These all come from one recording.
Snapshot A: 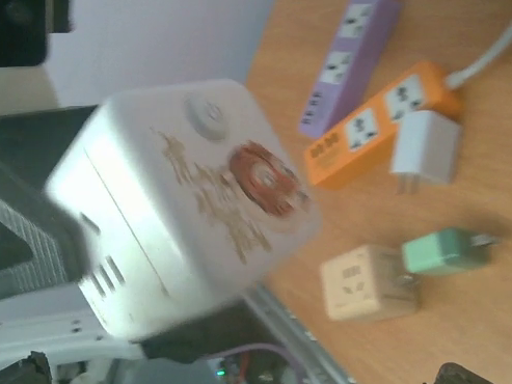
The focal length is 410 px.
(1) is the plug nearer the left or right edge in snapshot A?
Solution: right
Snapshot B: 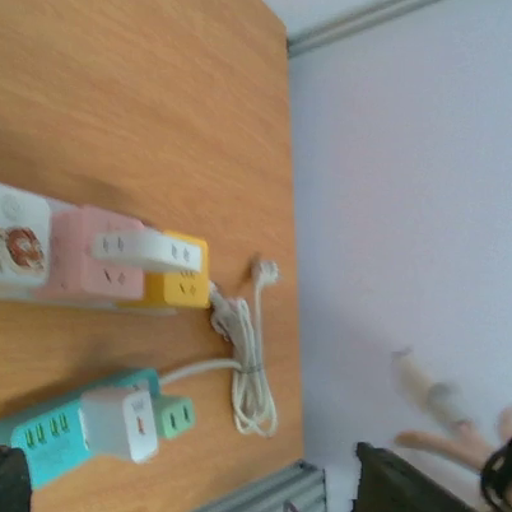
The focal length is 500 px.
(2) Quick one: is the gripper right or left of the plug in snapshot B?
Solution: right
